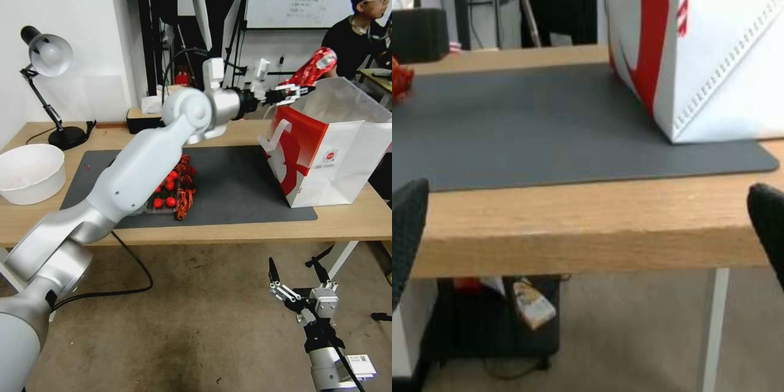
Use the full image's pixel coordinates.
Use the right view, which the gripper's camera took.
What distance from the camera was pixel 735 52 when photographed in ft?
1.006

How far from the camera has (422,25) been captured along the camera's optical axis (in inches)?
28.25

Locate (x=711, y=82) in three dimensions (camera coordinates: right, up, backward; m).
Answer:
(0.096, 0.067, -0.310)

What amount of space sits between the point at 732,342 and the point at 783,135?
1.163m

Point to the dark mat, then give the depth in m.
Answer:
[505,134], 0.361 m

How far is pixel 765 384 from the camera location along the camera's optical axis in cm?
124.2

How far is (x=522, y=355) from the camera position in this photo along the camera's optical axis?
4.120ft

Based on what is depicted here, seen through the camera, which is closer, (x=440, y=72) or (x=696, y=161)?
(x=696, y=161)

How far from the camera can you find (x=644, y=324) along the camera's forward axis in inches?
56.66

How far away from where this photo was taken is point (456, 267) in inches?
8.68

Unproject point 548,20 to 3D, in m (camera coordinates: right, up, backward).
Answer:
(-0.303, 0.993, -2.863)

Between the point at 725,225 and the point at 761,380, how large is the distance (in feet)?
3.936

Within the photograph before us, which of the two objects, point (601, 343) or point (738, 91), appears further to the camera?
point (601, 343)

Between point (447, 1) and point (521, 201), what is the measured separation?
1.265m

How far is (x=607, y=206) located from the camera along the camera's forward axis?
242mm

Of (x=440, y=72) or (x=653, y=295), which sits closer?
(x=440, y=72)

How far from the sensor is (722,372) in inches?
50.11

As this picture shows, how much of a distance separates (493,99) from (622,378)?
3.157 feet
